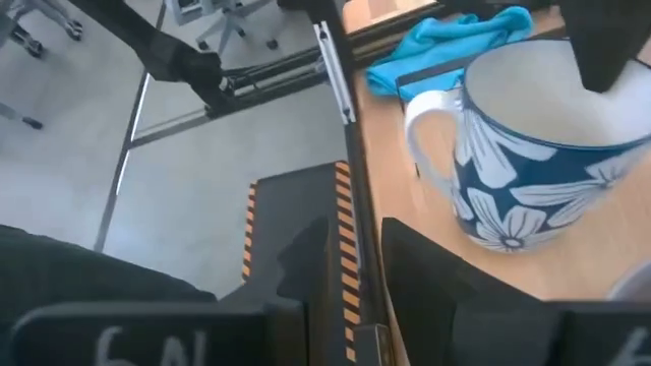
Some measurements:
Along the gripper's pointing direction, the flower-patterned white mug lies ahead of the fingertips by 10.1 cm.
In the left-right direction, the flower-patterned white mug is displaced from the claw by 11.7 cm right.
